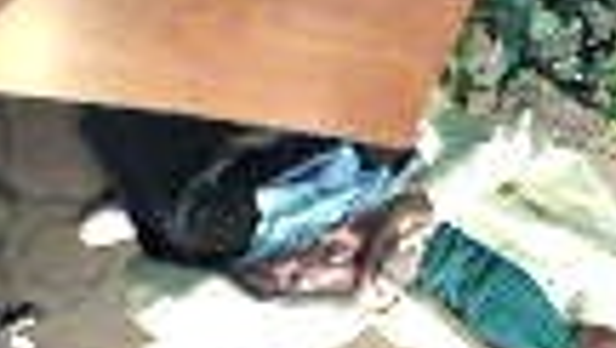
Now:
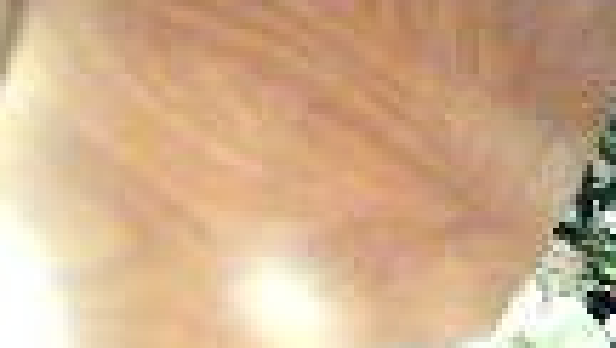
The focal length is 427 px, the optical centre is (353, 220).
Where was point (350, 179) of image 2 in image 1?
out of view
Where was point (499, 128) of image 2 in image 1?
out of view
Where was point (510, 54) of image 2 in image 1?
out of view
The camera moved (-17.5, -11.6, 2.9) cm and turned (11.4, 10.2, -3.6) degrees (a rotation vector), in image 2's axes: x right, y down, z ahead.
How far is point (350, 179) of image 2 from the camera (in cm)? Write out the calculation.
Same point in image 1: out of view, so can't triangulate
Estimated depth ≈ 17.3 cm
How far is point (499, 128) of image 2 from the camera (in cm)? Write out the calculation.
Same point in image 1: out of view, so can't triangulate
Estimated depth ≈ 24.4 cm
